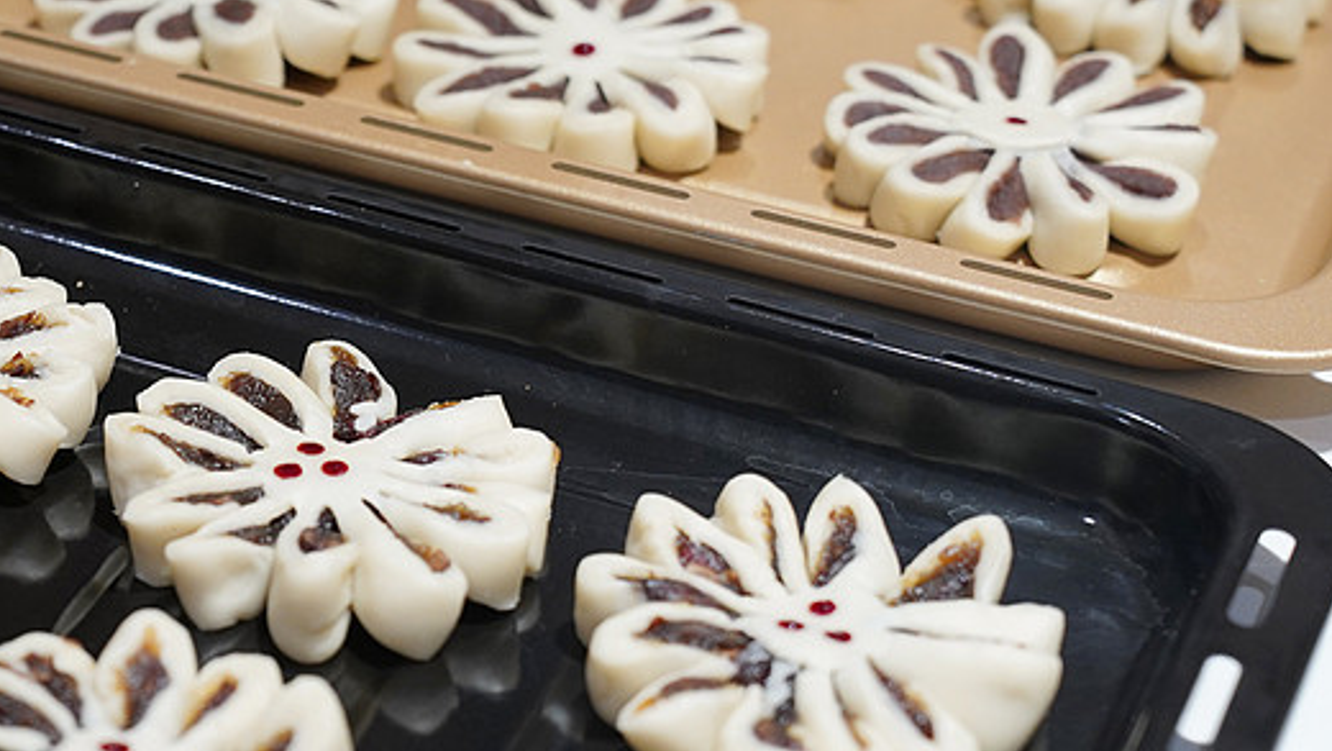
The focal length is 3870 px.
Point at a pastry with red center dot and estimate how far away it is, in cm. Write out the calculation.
Pixel: (815, 652)
Opposite edges: (580, 618), (1054, 690)
Size in pixels = sqrt((1054 - 580)^2 + (690 - 618)^2) = 479 px
True size: about 8.1 cm
Distance from the camera = focal length * true size / size in pixels = 3870 * 8.1 / 479 = 65.4 cm
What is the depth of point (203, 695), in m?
0.65
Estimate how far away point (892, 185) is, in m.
0.77
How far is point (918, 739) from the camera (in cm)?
63.6
